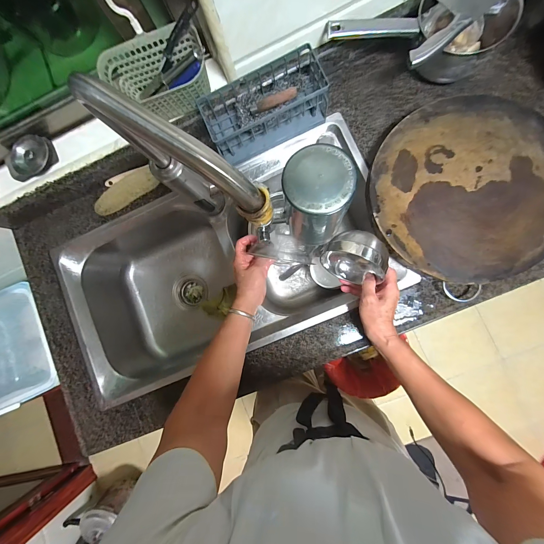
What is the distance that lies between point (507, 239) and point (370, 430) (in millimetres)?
409

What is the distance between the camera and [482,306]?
1.198 m

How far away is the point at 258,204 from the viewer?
22.9cm

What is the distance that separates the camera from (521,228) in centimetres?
47.0

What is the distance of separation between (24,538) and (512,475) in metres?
1.633

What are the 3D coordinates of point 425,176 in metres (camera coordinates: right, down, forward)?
(0.287, -0.178, 0.492)

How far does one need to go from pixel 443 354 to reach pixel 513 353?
26.3 centimetres

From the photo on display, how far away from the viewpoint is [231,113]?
53.9 cm

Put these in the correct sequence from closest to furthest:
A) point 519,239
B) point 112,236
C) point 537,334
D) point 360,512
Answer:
point 360,512 → point 519,239 → point 112,236 → point 537,334

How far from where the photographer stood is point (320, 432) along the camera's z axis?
1.288 feet

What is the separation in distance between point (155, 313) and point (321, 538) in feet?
2.225

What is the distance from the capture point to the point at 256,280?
494 mm

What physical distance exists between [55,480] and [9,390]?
897 millimetres

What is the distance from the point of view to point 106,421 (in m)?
0.580

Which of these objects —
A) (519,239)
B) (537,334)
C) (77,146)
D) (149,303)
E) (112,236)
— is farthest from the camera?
(537,334)

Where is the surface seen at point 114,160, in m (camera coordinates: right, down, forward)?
(-0.334, -0.236, 0.558)

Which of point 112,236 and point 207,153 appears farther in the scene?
point 112,236

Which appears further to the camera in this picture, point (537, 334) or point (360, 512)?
point (537, 334)

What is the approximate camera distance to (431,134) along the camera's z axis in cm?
49.4

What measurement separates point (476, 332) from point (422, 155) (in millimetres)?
1086

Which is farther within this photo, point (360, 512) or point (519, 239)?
point (519, 239)

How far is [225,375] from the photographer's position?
431mm

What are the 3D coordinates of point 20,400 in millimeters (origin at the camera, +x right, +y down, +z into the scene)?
(-718, 366, 751)
